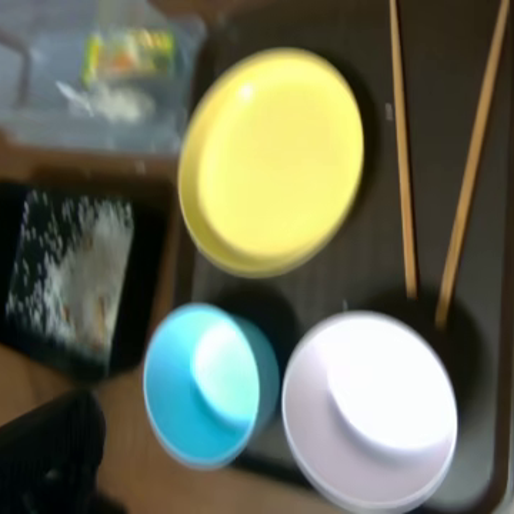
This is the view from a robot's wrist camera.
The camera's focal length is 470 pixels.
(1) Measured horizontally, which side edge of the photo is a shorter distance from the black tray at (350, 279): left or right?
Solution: right
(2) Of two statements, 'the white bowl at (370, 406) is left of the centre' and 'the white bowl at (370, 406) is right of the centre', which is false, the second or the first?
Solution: the first
